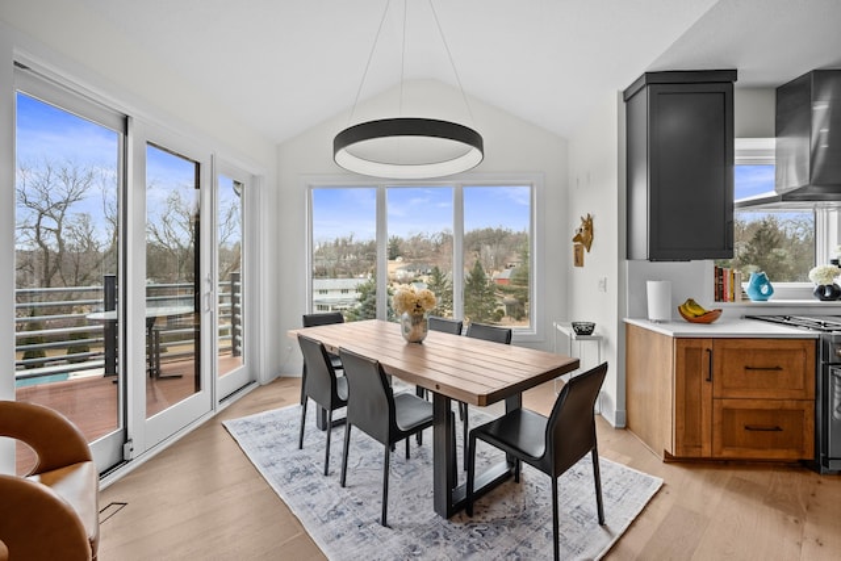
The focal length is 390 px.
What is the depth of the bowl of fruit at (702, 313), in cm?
267.9
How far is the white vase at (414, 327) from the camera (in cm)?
259.4
